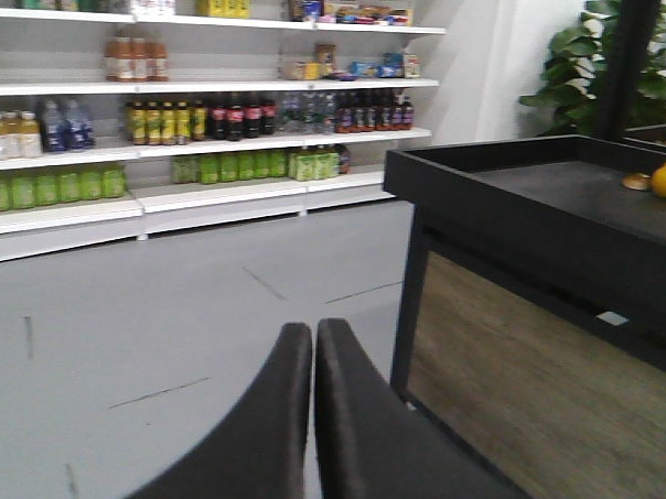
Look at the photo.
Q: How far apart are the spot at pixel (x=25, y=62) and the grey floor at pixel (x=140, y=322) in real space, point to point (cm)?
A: 139.8 centimeters
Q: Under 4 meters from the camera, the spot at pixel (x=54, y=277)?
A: Yes
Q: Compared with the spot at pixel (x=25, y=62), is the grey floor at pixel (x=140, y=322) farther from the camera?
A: No
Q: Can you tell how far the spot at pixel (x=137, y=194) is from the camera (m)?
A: 2.755 meters
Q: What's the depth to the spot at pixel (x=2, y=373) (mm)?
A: 1613 millimeters
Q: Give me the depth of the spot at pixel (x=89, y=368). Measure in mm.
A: 1663 millimeters
